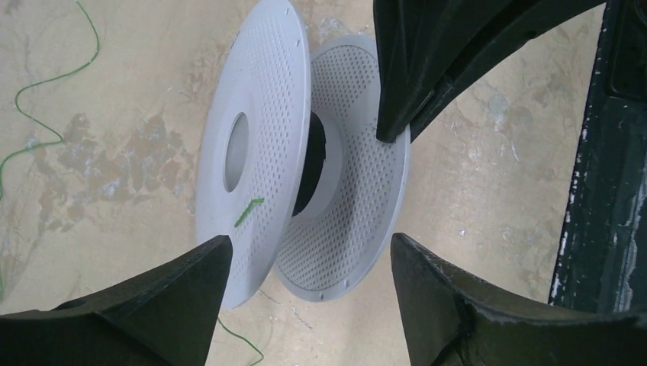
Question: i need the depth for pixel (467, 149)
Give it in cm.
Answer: 33.8 cm, roughly.

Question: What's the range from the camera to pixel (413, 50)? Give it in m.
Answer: Approximately 0.152 m.

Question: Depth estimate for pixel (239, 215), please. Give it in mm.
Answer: About 187 mm.

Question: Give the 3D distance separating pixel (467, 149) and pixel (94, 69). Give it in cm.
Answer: My estimate is 40.8 cm.

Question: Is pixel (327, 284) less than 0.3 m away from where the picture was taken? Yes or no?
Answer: yes

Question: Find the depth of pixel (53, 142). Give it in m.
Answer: Pixel (53, 142) sits about 0.346 m away.

